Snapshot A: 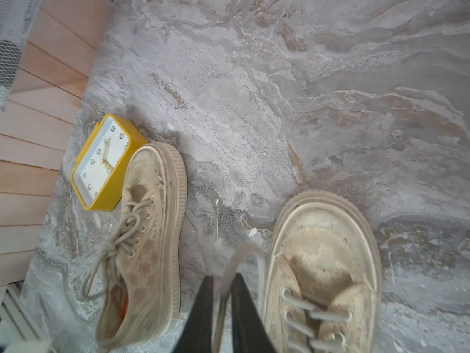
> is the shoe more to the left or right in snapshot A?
right
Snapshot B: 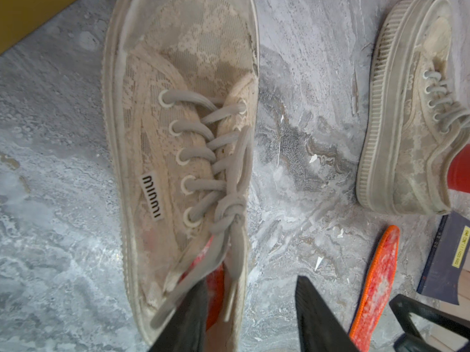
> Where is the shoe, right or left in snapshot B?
right
